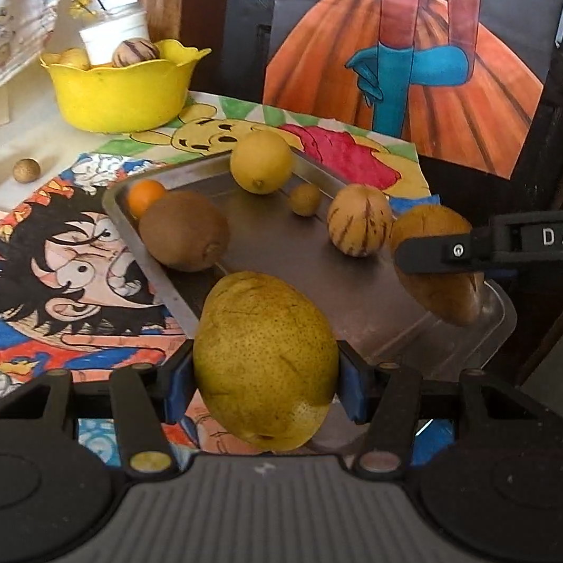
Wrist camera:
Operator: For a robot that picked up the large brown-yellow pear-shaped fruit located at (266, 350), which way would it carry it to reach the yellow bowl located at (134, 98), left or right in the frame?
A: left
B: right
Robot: A
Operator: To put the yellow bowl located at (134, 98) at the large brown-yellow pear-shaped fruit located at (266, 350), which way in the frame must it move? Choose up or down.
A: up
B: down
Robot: B
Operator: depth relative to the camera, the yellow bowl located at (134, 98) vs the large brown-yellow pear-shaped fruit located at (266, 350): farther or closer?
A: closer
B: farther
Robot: B
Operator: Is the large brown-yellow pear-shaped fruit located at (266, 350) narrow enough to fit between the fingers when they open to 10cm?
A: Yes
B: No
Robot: A
